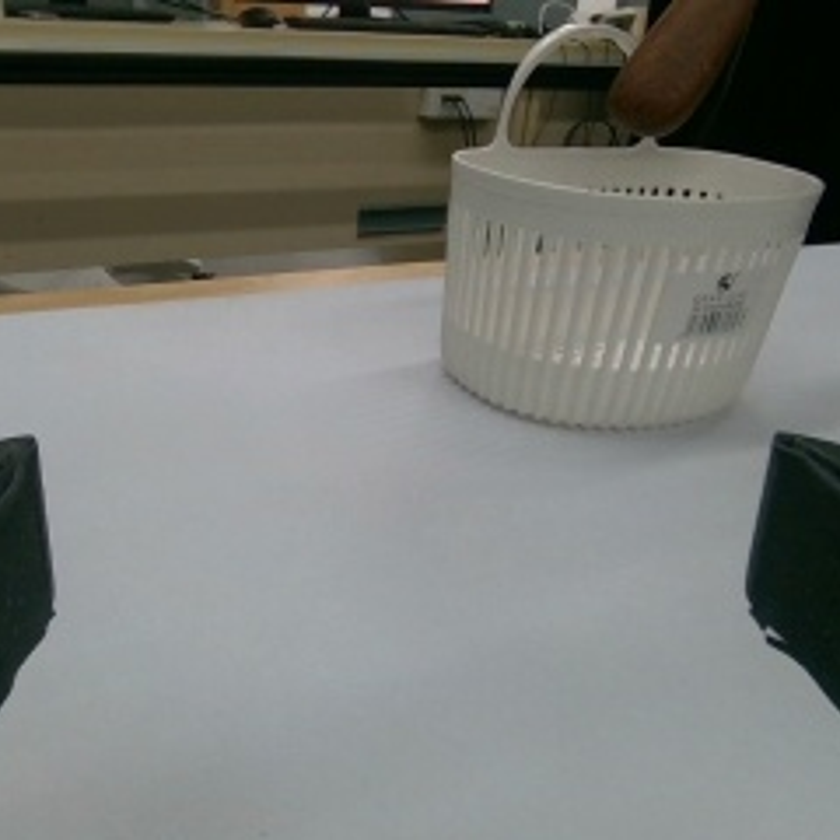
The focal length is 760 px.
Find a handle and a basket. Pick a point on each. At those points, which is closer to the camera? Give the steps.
Handle: pixel (544, 50), depth: about 34.6 cm
Basket: pixel (621, 253), depth: about 28.8 cm
Comparison: 28.8 < 34.6
Closer to the camera: basket
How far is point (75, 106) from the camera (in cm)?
130.7
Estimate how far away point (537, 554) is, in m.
0.253
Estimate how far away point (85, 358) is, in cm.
37.9
